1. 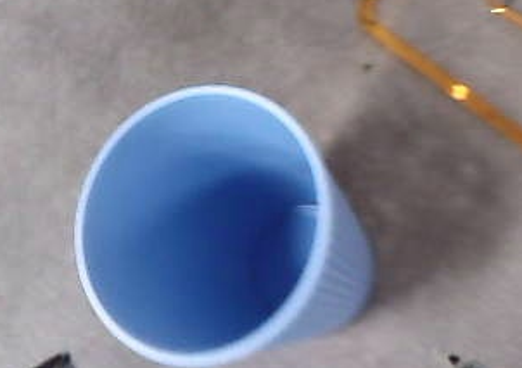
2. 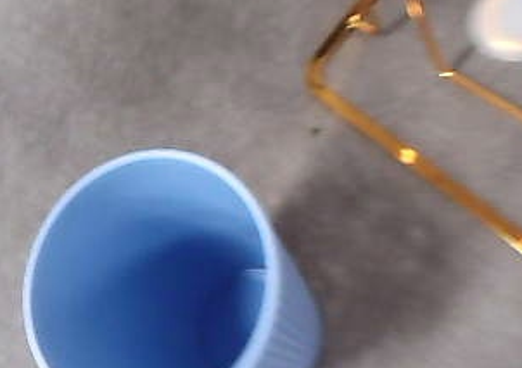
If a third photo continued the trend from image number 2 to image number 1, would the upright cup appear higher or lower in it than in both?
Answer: Higher.
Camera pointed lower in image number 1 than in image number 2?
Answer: Yes.
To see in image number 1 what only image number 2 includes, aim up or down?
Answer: Up.
